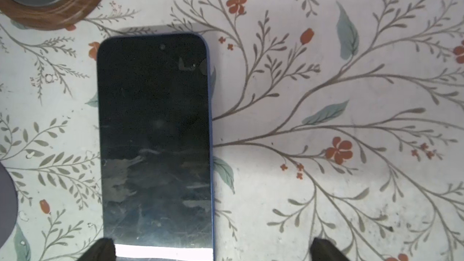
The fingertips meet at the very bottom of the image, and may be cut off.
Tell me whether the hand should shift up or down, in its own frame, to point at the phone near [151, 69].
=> Shift up.
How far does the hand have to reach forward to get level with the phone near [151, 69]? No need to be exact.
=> 0.08 m ahead.
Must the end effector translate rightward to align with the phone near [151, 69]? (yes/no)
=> No
